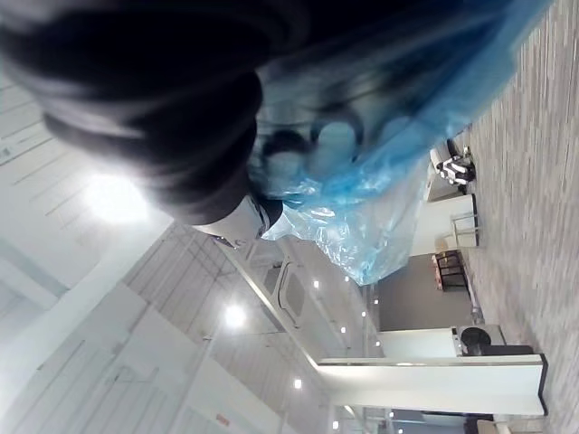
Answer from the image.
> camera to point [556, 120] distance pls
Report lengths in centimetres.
134.8 cm
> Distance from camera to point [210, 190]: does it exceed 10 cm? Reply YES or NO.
NO
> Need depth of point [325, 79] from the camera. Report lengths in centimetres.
11.5 cm
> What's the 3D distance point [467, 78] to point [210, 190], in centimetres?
11.9 cm
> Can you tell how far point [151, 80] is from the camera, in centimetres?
5.4 cm
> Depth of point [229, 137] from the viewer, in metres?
0.073 m
